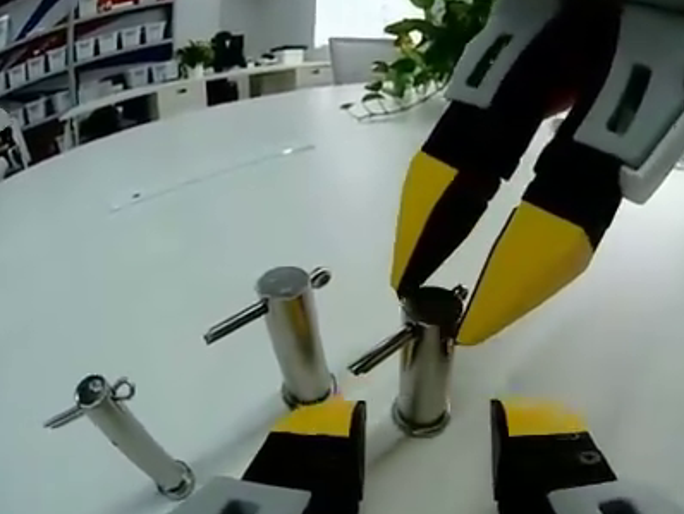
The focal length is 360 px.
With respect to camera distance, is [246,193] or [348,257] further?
[246,193]

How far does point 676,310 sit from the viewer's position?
17.0 cm

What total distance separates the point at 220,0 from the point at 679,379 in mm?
5955

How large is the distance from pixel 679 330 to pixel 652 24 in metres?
0.198

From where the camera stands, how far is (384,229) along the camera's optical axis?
28.8 centimetres

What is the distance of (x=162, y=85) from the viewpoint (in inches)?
92.97

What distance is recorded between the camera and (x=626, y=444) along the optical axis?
109 mm

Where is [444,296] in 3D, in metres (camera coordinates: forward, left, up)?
(0.113, -0.033, -0.013)

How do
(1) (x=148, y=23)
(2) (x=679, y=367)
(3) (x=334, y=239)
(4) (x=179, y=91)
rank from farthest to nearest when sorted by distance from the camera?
1. (1) (x=148, y=23)
2. (4) (x=179, y=91)
3. (3) (x=334, y=239)
4. (2) (x=679, y=367)

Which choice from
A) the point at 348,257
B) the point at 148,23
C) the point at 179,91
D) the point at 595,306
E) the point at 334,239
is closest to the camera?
the point at 595,306

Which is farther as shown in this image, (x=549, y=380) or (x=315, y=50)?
(x=315, y=50)

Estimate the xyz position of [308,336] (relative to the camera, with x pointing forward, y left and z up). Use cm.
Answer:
(13.1, 1.3, -2.9)

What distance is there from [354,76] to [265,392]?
1658 millimetres

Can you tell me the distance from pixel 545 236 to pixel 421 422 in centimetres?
9.2

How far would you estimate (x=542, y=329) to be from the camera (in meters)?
0.180

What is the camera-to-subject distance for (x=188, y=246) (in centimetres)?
28.0

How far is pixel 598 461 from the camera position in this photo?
5.7 cm

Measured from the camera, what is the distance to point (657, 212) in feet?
0.985

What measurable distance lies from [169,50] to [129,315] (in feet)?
16.993

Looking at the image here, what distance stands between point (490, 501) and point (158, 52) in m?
5.341

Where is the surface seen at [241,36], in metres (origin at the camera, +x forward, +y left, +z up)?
(3.168, 1.150, 2.196)

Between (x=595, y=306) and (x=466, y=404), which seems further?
(x=595, y=306)

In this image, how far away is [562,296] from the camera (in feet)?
0.660
